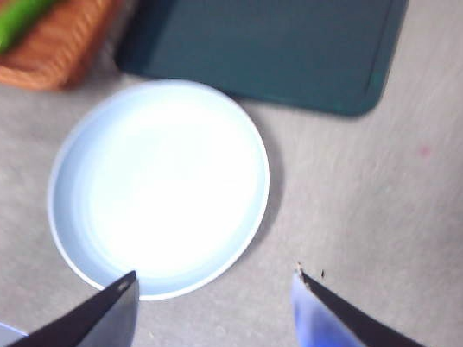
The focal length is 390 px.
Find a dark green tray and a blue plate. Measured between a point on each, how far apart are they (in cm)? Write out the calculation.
Dark green tray: at (278, 47), depth ≈ 37.3 cm
Blue plate: at (159, 185), depth ≈ 36.3 cm
Gap across the image ≈ 17.3 cm
Depth gap = 37.3 - 36.3 = 1.0 cm
Straight-line distance = √(gap across the image² + depth gap²) = √(17.3² + 1.0²) = 17.3 cm
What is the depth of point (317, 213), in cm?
32.7
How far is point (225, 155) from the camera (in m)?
0.358
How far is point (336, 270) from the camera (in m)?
0.311
